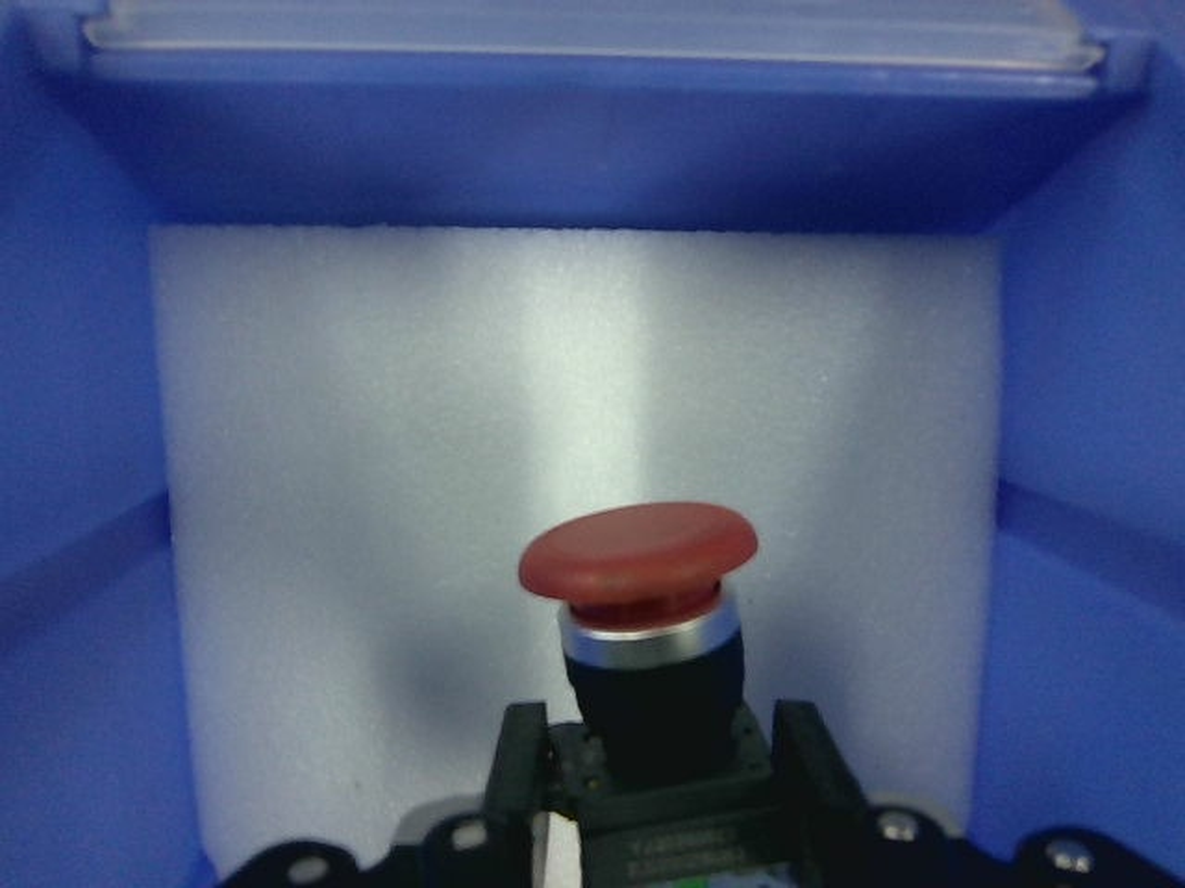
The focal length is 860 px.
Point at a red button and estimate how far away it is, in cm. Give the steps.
Pixel: (636, 565)
Edge pixels: (522, 586), (756, 547)
Span in pixels = sqrt((756 - 522)^2 + (586 - 547)^2) = 237 px
True span: about 4.1 cm
Depth = focal length * true span / span in pixels = 860 * 4.1 / 237 = 14.9 cm
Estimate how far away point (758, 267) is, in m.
0.179
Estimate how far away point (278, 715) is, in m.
0.186
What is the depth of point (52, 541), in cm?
13.7
